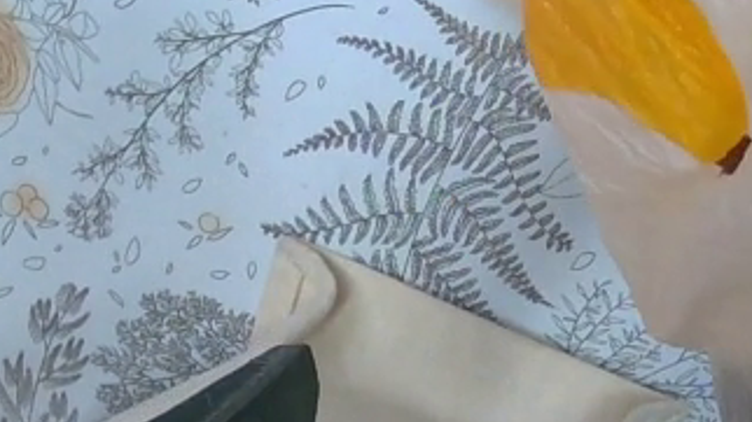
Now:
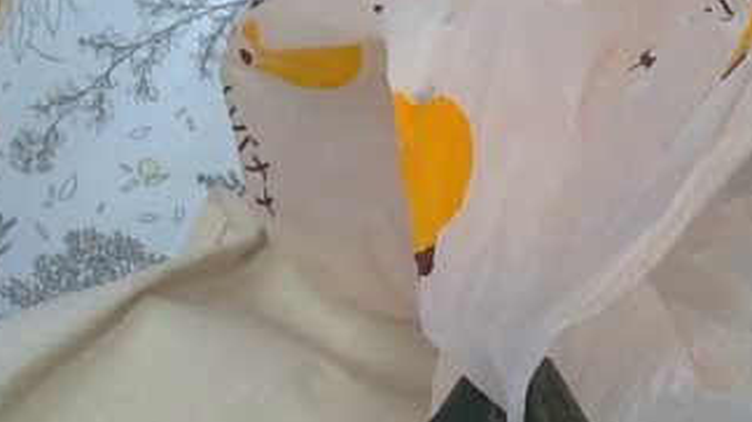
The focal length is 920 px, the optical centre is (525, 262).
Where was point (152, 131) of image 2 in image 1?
[205, 182]
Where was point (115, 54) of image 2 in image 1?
[148, 102]
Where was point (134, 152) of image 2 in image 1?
[190, 207]
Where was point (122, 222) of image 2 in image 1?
[194, 281]
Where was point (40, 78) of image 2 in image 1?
[77, 138]
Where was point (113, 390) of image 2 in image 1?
out of view
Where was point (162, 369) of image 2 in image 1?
out of view
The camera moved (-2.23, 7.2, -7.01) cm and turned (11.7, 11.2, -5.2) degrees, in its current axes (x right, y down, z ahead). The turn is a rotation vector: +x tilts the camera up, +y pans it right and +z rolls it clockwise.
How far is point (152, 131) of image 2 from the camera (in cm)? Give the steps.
In image 1: (205, 182)
Lens distortion: small
Corrected for the turn = (205, 182) rotated by (-11.7, -11.2, 5.2) degrees = (-14, 332)
Parallax in y = 332 - 131 = 201 px
Pixels from centre = 332 - 262 = 70 px
Depth = (focal length * move down - pixels from centre * move ahead) / parallax = (920 * 7.2 - 70 * (-7.01)) / 201 = (6624 - (-490.7)) / 201 = 7114.7 / 201 = 35.4 cm
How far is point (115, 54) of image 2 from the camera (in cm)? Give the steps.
In image 1: (148, 102)
Lens distortion: small
Corrected for the turn = (148, 102) rotated by (-11.7, -11.2, 5.2) degrees = (-64, 240)
Parallax in y = 240 - 54 = 186 px
Pixels from centre = 240 - 262 = -22 px
Depth = (focal length * move down - pixels from centre * move ahead) / parallax = (920 * 7.2 - (-22) * (-7.01)) / 186 = (6624 - 154.22) / 186 = 6469.78 / 186 = 34.8 cm
